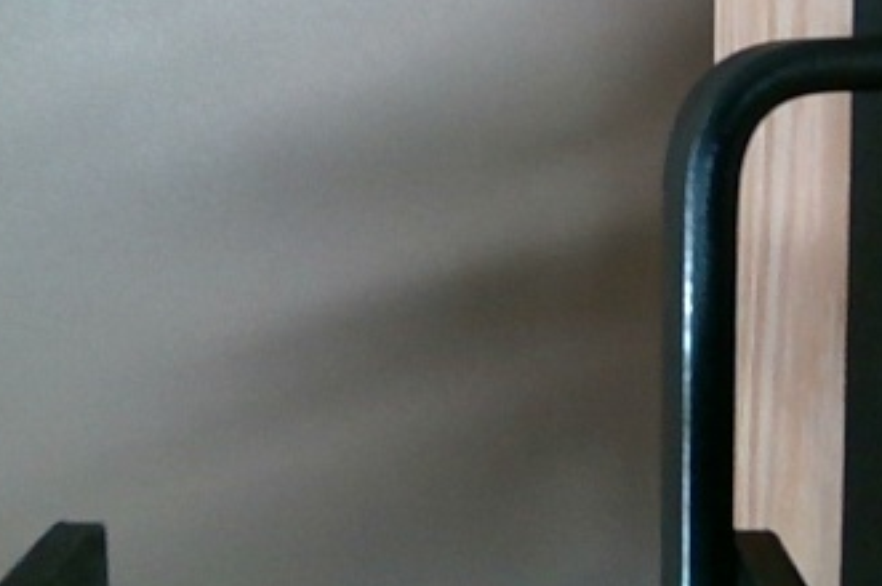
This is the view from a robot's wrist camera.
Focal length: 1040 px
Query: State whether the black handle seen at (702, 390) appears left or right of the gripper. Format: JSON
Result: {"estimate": "right"}
